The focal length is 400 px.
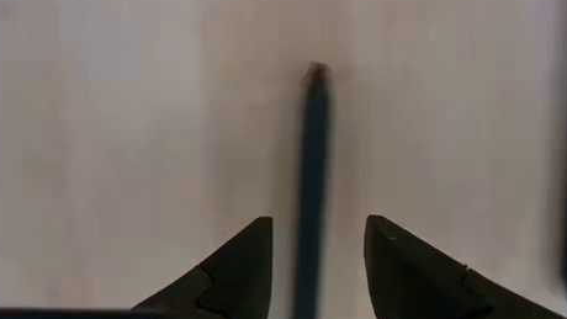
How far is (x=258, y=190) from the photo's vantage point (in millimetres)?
130

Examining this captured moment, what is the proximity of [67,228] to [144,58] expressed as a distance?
0.200 ft

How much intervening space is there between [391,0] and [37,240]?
0.137 m

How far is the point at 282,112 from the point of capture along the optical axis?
127 mm

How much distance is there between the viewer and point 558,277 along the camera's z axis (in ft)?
0.452

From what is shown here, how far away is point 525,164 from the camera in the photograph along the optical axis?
0.433 ft

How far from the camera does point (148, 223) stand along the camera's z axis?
0.130 m

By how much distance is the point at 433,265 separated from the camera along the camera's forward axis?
7.5cm

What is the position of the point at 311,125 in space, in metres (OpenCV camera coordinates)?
(0.009, -0.011, 0.125)

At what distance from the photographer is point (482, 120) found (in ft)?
0.425

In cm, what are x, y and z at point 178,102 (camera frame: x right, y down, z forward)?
(-3.3, -1.8, 12.5)

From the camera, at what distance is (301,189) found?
129mm

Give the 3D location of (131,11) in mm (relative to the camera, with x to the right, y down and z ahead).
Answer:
(-46, -45, 121)

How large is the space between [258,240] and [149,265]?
0.061m

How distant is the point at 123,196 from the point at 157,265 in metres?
0.025

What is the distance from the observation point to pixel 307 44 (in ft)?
0.408

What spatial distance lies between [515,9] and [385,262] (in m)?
0.095

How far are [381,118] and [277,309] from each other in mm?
73
